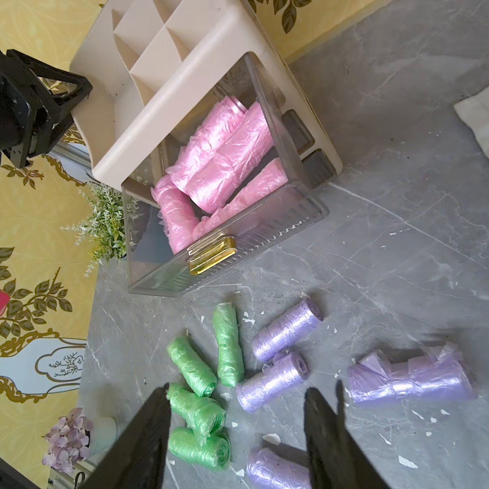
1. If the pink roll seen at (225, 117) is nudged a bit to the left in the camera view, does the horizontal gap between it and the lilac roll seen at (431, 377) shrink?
no
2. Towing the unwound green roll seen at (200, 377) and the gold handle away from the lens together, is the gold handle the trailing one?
yes
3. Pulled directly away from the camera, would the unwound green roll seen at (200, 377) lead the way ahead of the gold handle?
yes
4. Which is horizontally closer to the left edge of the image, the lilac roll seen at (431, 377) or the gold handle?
the gold handle
